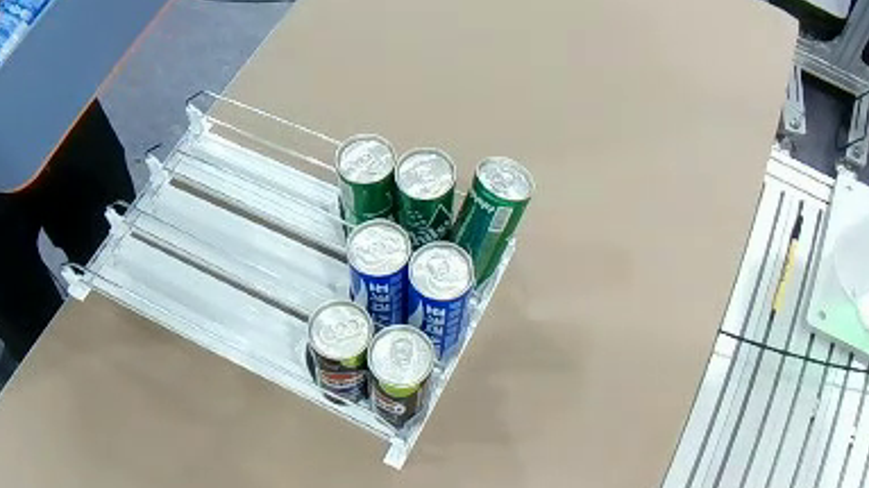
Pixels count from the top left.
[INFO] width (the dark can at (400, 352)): 5 centimetres
